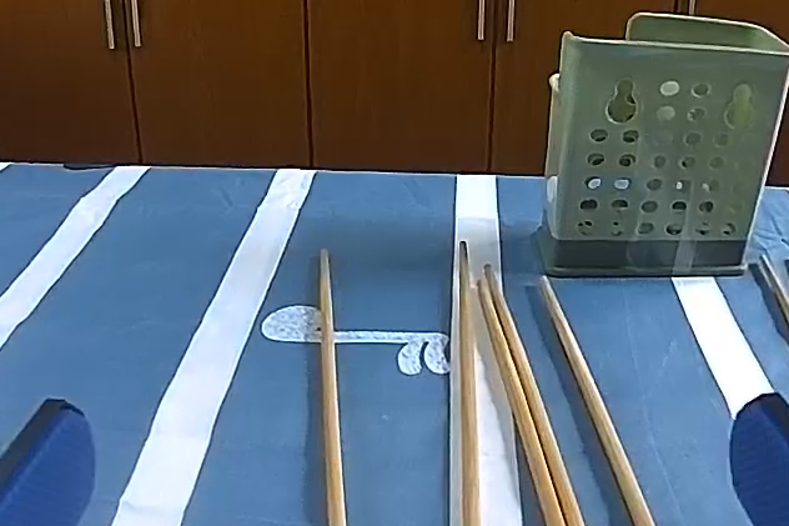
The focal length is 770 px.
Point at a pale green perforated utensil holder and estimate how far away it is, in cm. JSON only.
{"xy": [666, 120], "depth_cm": 41.0}
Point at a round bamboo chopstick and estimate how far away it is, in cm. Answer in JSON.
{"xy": [498, 346], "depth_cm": 38.4}
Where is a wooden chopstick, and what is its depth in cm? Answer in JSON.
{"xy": [576, 357], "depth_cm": 37.2}
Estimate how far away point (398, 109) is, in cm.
161.6
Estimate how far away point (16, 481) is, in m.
0.085
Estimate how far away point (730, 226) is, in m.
0.445
